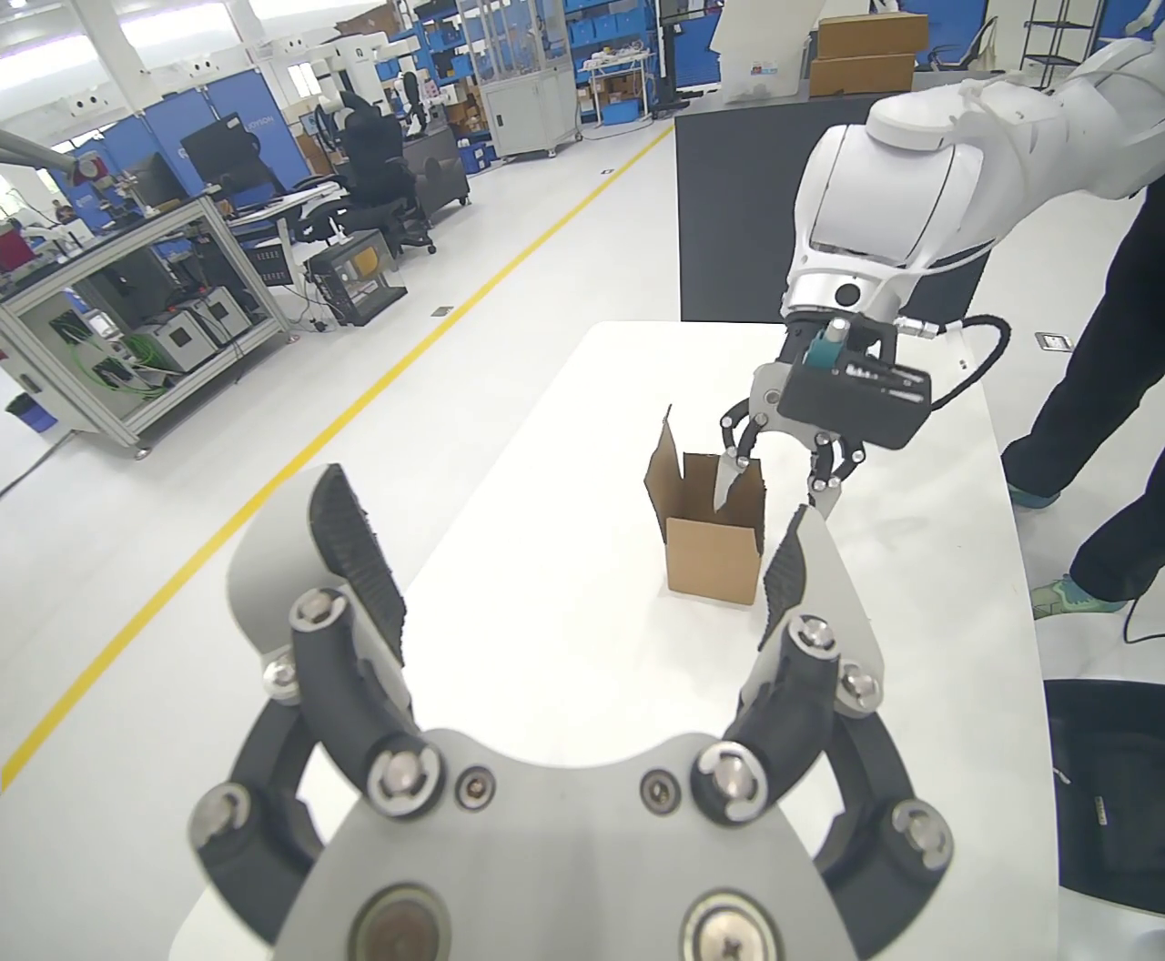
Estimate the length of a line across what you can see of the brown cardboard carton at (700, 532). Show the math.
Physical size ≈ 13.5 cm
Opposite edges: (692, 593), (712, 454)
Size in pixels = √((712 − 692)² + (593 − 454)²) = 140 px
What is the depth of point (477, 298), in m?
2.72
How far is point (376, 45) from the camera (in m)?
3.53
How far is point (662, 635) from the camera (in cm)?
41.6
